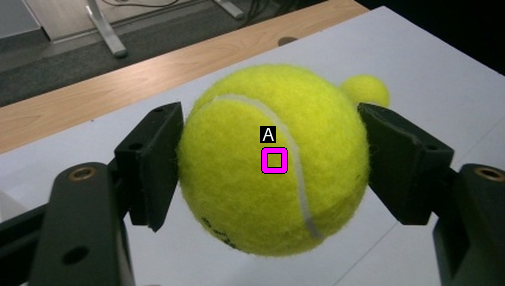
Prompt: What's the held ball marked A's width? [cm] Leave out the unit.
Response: 6.7

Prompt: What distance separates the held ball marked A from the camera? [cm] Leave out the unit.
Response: 7.6

